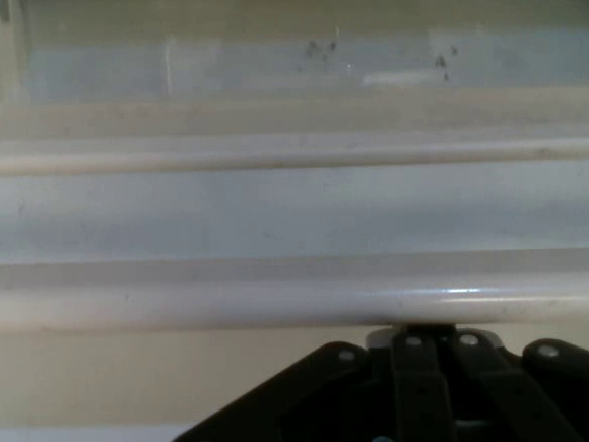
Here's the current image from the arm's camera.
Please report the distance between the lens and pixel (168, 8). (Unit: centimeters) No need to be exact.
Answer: Roughly 37 cm
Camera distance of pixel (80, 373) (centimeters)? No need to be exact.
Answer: Roughly 28 cm
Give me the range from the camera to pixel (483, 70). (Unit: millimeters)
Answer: Roughly 344 mm
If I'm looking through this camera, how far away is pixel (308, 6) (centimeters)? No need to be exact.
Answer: Roughly 37 cm
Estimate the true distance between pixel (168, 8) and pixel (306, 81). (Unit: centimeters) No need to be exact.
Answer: Roughly 10 cm
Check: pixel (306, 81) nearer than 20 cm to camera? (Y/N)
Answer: N
